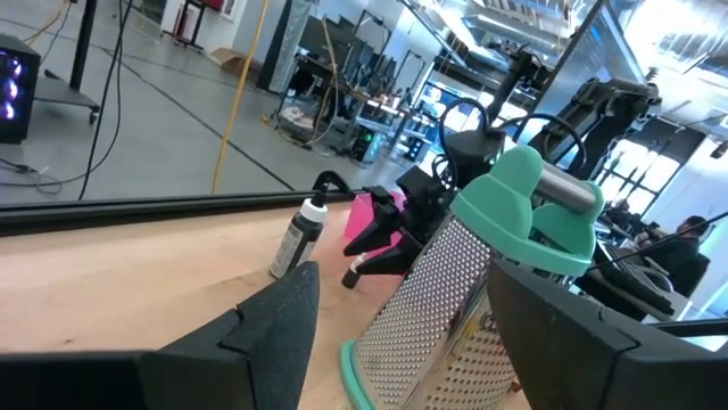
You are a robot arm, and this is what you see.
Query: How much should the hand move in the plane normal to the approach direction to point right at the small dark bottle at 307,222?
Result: left 0.074 m, down 0.091 m
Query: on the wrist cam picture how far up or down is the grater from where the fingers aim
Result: down 0.145 m
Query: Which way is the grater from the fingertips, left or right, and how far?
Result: right 0.034 m
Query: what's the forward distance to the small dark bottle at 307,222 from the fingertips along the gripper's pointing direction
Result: 0.264 m
